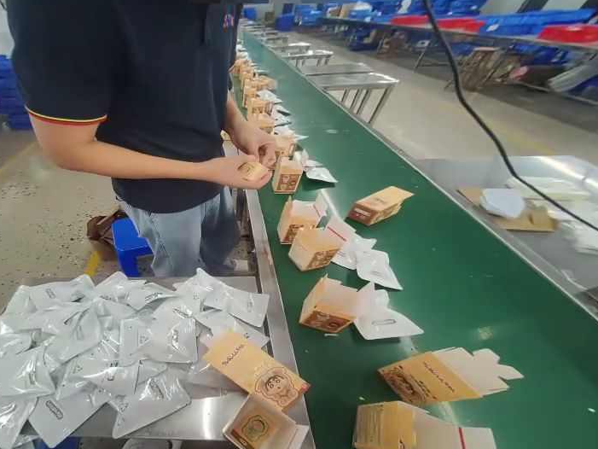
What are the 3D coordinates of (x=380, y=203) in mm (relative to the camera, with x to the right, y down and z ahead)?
(214, -74, 926)

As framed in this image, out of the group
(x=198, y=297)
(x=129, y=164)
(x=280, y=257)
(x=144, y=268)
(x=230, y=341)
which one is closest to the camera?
(x=230, y=341)

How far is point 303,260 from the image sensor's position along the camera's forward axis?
69.5 centimetres

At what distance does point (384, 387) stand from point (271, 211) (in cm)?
75.1

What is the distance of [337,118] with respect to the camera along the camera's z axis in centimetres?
169.9

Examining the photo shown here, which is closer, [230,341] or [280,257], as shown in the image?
[230,341]

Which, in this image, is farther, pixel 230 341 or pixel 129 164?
pixel 129 164

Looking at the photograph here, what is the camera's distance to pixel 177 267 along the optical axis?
32.70 inches

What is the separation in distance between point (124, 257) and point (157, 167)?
77.1 cm

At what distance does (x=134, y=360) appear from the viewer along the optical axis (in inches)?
14.77

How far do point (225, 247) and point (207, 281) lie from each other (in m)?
0.586

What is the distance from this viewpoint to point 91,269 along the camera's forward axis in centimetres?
134.9

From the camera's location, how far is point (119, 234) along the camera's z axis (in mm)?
1075

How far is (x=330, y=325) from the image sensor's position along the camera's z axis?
0.559 meters

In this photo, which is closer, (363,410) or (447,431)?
(447,431)

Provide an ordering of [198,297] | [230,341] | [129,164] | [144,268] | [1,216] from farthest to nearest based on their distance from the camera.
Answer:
[1,216]
[144,268]
[198,297]
[129,164]
[230,341]

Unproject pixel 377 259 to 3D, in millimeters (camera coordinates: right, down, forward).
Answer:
(185, 121, 787)

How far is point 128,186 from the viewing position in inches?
22.37

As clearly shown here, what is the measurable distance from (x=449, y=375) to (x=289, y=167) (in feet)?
2.518

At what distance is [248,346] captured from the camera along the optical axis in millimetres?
396

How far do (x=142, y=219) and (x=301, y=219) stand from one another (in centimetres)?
40.9

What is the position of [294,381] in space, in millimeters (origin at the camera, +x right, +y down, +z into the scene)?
(-1, 322, 413)

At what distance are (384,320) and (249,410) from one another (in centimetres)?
34.6
